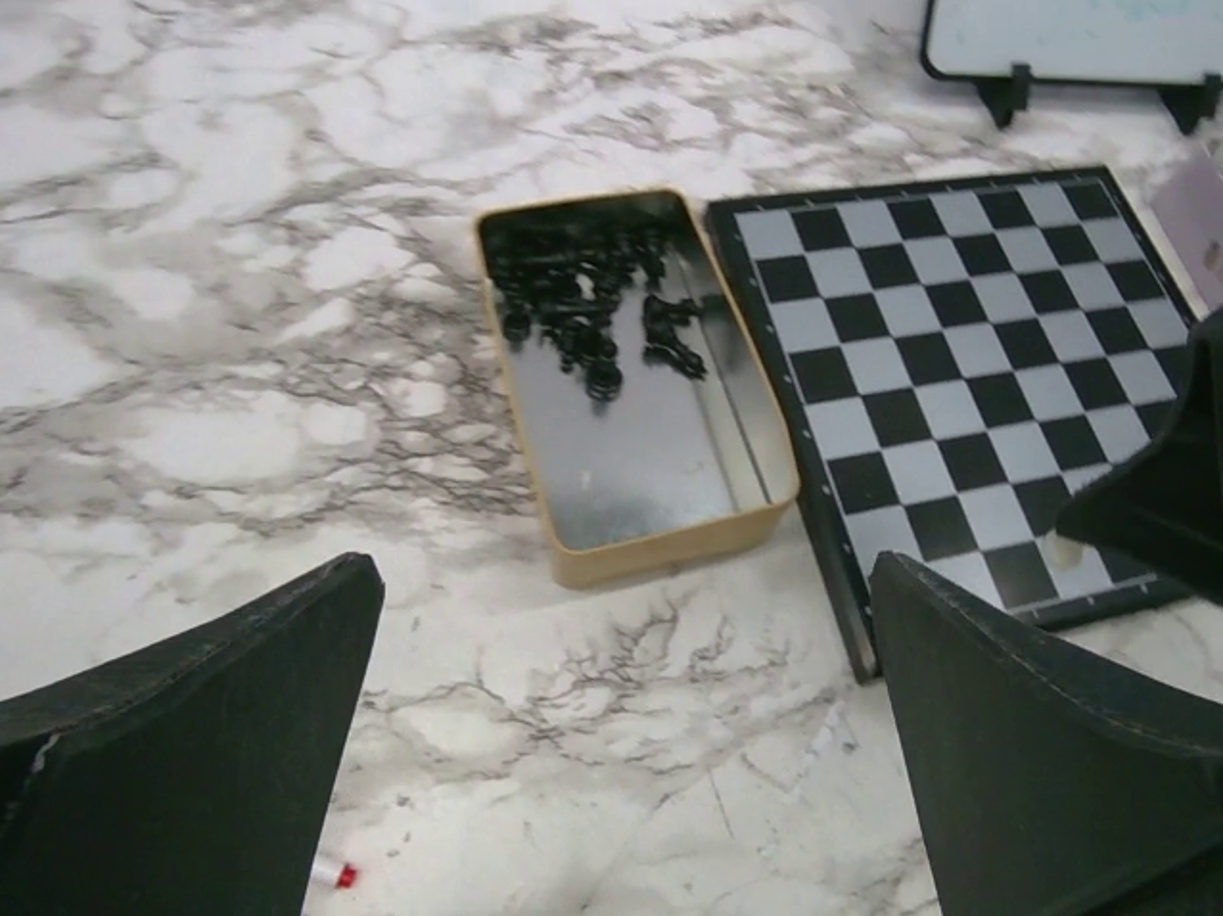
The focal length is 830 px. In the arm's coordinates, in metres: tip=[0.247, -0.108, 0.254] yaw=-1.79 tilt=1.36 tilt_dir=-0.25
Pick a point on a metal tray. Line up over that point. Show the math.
Metal tray: pixel (664, 464)
Going straight down, the gripper lands at: (566, 764)
Error right in the picture ≈ 0.044 m
Error up in the picture ≈ 0.145 m
Picture right, in the arm's axes = (cos(yaw), sin(yaw)) = (cos(-1.79), sin(-1.79)) = (-0.217, -0.976)
Picture up, in the arm's axes = (-sin(yaw), cos(yaw)) = (0.976, -0.217)
Move = error right × picture right + error up × picture up = 0.044 × (-0.217, -0.976) + 0.145 × (0.976, -0.217) = (0.132, -0.074) m
New position = tip + move = (0.247, -0.108) + (0.132, -0.074) = (0.379, -0.182) m
Distance to move = √(0.132² + (-0.074)²) = 0.151 m
Already lined up (within 0.02 m)? 0.151 ≥ 0.02, so no
